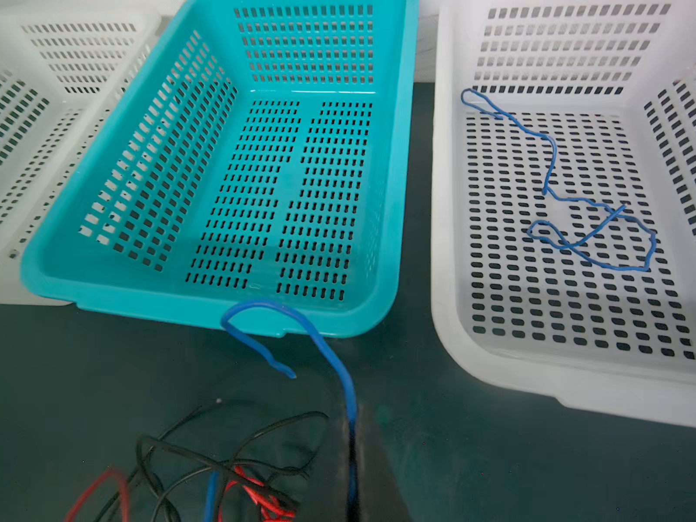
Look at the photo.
Checking: how far is point column 222, row 225 from my camera right now in centimetres? Just the number.
32.7

Could you check if point column 347, row 66 is closer to the camera than 20 cm? Return a boolean.
false

Please determine how far apart point column 347, row 66 and point column 579, row 418 are. I need it in centimetres. Just the number.
41.0

At what distance from the camera does point column 579, row 418 appear in centimetres? Just the number.
22.3

distance camera point column 292, row 421
I need it in centimetres. Just the number.
24.3

